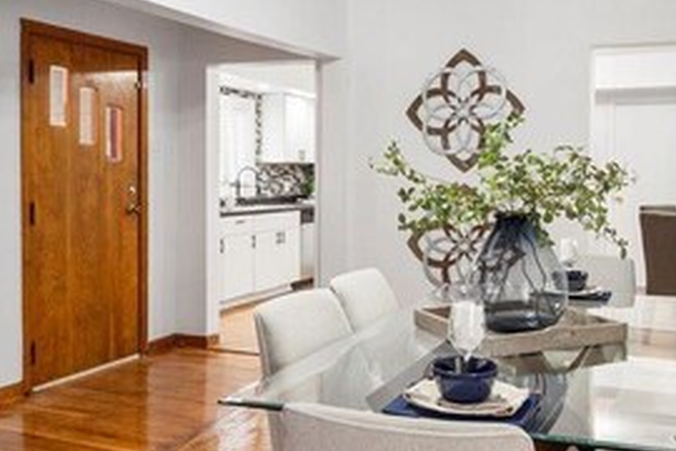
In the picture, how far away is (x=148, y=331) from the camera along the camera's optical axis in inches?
212

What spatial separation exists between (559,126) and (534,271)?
7.19 ft

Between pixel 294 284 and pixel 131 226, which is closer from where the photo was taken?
pixel 131 226

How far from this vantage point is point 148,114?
525 cm

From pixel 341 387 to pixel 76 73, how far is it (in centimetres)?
330

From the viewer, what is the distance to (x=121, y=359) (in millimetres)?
5178

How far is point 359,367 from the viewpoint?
2195mm

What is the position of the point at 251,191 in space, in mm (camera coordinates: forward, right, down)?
(8430, -884, -364)

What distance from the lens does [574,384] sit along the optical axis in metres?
2.01

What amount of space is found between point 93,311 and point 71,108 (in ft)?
3.93

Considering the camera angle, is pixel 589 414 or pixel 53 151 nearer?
pixel 589 414

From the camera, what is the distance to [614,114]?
7.96 meters

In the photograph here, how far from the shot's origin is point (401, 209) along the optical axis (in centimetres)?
493

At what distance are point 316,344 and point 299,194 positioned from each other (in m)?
6.43

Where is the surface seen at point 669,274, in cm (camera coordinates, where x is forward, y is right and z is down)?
(491, 203, 29)

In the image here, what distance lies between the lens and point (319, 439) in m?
1.30

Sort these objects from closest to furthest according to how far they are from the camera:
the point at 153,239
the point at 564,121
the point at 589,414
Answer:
the point at 589,414, the point at 564,121, the point at 153,239

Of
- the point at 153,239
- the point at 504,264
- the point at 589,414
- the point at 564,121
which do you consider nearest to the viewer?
the point at 589,414

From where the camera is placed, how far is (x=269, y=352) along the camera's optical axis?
2313mm

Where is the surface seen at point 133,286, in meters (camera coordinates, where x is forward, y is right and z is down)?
(5.23, -1.28, 0.37)

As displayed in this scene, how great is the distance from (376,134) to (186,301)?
1785 millimetres

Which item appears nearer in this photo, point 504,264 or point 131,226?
point 504,264

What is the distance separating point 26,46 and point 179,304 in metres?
2.06
